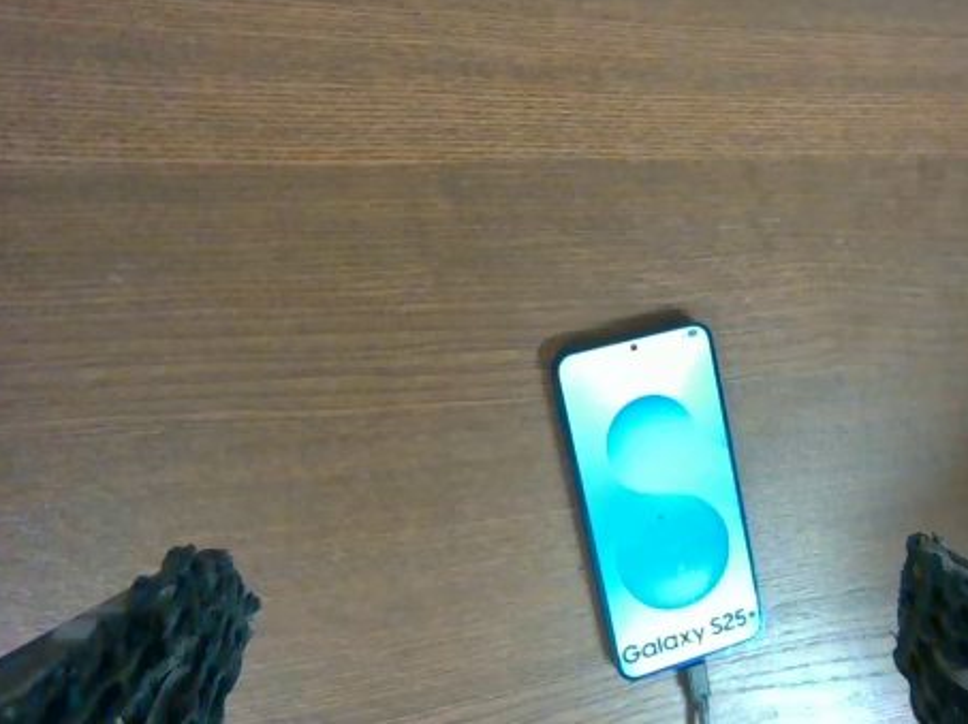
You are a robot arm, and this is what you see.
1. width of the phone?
About 2.9 in
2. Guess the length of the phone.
About 6.1 in
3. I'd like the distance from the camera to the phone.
About 12.2 in
